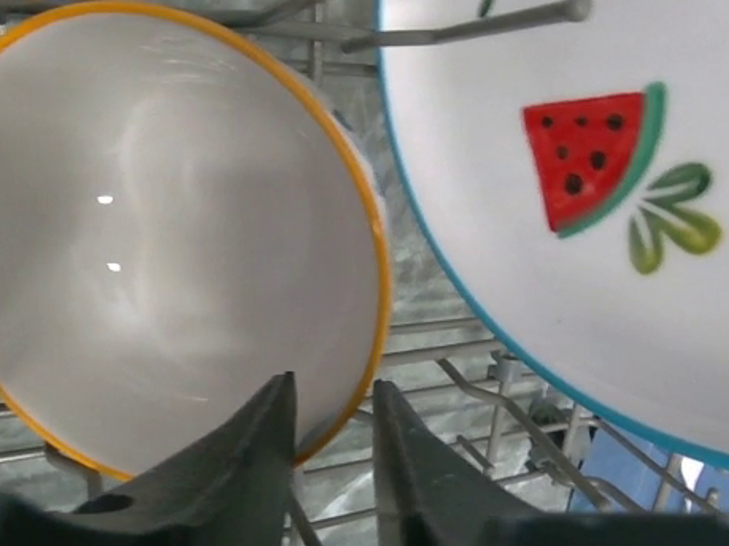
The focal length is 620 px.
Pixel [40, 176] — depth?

156 mm

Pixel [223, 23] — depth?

202 mm

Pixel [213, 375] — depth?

176 mm

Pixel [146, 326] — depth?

178 mm

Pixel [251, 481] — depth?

94 mm

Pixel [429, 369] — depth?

281 mm

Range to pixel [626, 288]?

129 mm

